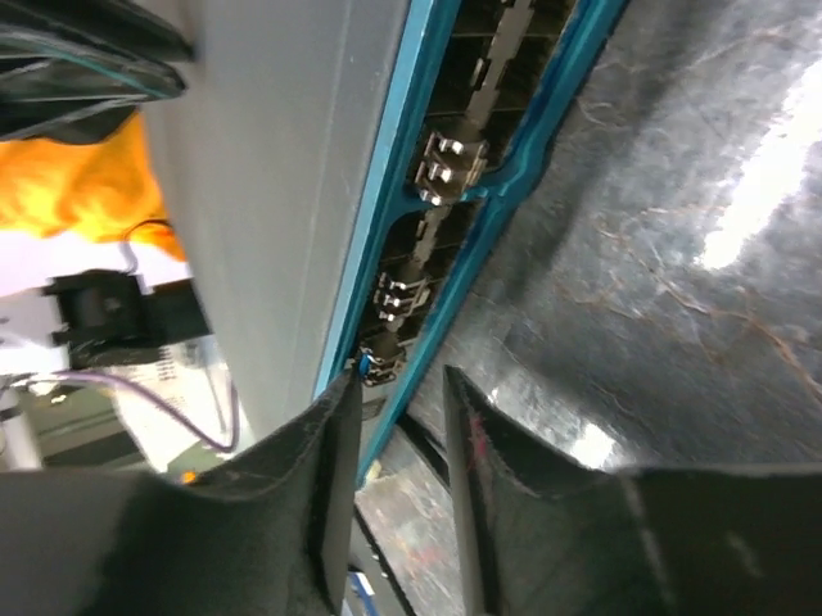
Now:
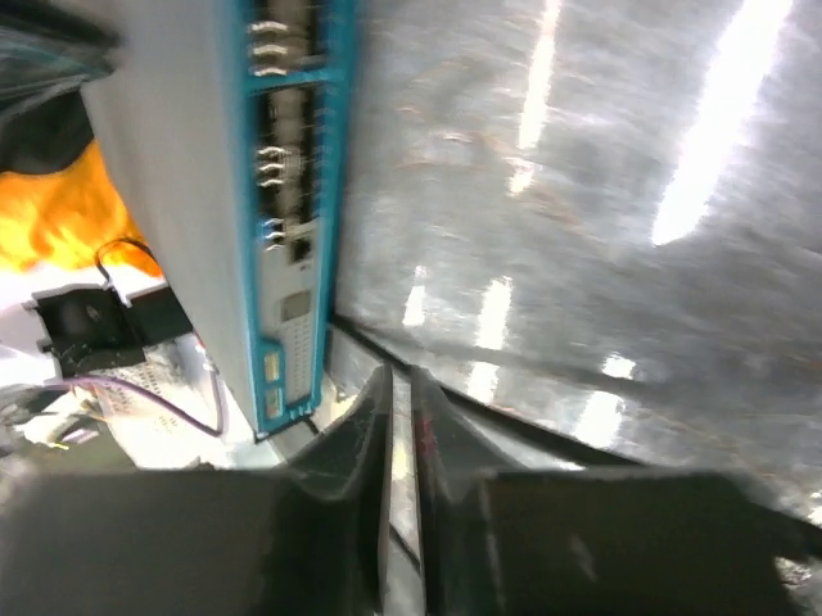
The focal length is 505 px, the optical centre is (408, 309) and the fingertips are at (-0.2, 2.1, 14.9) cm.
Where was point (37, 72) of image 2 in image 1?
[92, 82]
